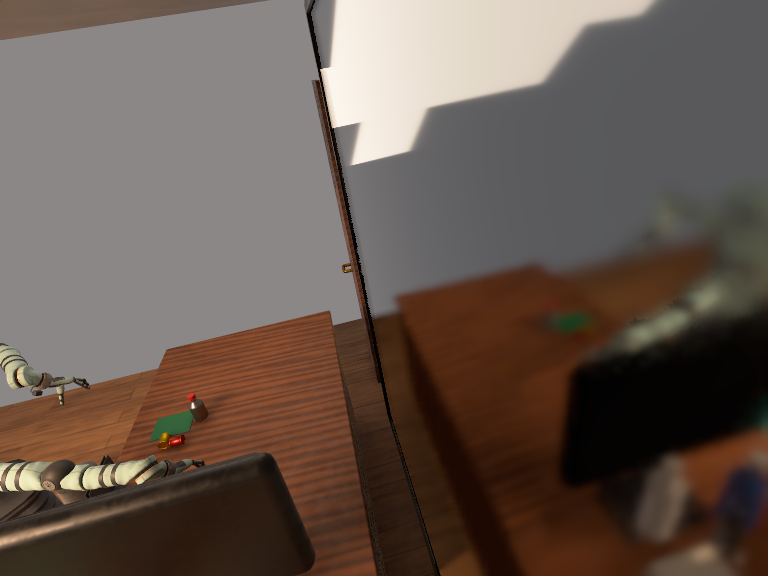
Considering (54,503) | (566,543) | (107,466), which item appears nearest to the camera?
(566,543)

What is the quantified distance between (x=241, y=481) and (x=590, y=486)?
2.462ft

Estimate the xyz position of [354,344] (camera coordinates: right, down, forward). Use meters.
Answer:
(-0.282, 0.540, 3.813)

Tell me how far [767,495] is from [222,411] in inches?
80.93

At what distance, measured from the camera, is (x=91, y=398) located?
369.5cm

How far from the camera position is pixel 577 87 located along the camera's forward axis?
18.8 cm

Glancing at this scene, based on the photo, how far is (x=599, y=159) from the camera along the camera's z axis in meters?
0.18

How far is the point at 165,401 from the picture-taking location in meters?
2.04

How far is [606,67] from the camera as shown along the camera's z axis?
0.17 metres

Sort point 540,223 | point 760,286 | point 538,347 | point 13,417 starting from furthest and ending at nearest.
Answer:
point 13,417 > point 538,347 > point 540,223 > point 760,286

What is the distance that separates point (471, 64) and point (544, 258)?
0.15m

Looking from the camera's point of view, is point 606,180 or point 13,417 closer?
point 606,180

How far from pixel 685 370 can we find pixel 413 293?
56.4 centimetres

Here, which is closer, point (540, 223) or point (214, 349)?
point (540, 223)

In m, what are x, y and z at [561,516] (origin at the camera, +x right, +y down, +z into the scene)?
(0.142, 0.183, 0.320)

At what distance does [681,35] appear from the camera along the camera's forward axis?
134 millimetres

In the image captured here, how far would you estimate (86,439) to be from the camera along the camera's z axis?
3243 mm

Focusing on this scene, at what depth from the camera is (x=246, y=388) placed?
203.0 centimetres

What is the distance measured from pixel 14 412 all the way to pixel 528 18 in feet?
16.70

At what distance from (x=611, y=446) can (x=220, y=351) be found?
2.40 m

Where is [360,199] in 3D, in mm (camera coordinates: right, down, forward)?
(-72, -272, 1225)

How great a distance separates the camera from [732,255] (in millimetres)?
135

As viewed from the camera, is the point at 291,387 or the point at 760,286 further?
the point at 291,387
